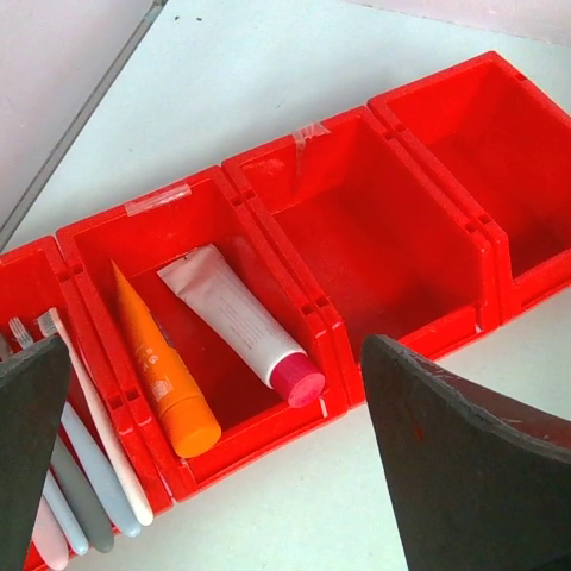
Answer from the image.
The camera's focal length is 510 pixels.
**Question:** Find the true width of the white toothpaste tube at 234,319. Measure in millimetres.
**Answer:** 34 millimetres.

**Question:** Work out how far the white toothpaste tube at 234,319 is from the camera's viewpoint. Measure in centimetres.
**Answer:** 33.0 centimetres.

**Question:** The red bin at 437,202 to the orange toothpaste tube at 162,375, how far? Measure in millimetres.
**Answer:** 209 millimetres.

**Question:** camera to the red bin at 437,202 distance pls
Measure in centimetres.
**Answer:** 33.4 centimetres.

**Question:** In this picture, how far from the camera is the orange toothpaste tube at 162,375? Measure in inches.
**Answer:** 11.7 inches.

